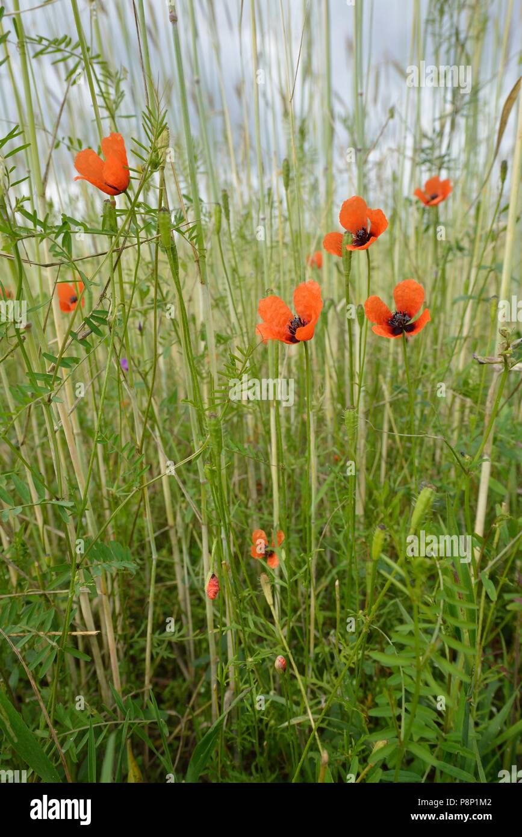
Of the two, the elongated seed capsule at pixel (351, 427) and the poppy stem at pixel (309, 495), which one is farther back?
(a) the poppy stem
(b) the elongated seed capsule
a
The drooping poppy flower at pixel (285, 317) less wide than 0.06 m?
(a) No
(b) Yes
b
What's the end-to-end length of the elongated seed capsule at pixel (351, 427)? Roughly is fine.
0.02 m
